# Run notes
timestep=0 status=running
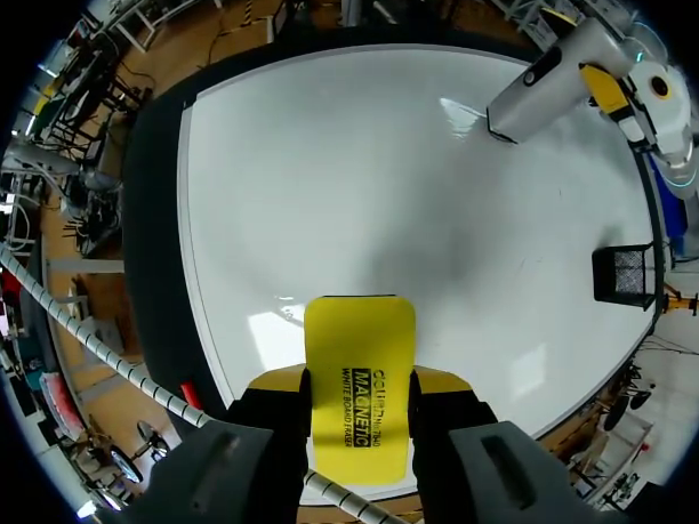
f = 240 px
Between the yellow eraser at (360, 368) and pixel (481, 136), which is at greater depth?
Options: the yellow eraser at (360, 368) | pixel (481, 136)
pixel (481, 136)
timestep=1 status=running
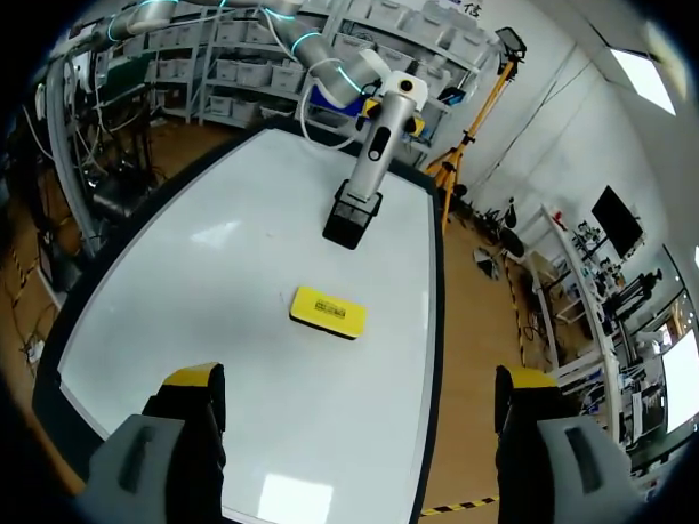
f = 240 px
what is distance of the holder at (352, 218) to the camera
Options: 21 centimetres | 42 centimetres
42 centimetres
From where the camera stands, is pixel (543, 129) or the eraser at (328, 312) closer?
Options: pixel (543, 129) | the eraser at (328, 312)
the eraser at (328, 312)
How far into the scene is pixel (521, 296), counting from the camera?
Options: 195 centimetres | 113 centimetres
195 centimetres
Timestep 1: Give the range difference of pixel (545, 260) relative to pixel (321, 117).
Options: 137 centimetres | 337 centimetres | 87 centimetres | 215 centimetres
87 centimetres
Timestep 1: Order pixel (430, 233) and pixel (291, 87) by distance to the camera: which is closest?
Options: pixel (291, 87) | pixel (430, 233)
pixel (430, 233)
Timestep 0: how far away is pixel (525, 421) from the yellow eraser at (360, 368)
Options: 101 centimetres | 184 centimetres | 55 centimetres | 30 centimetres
30 centimetres
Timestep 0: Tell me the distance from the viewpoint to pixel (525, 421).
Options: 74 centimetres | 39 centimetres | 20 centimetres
20 centimetres
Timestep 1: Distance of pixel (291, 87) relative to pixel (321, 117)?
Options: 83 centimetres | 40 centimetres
40 centimetres
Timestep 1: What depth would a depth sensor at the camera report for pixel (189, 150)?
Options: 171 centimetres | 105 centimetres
171 centimetres
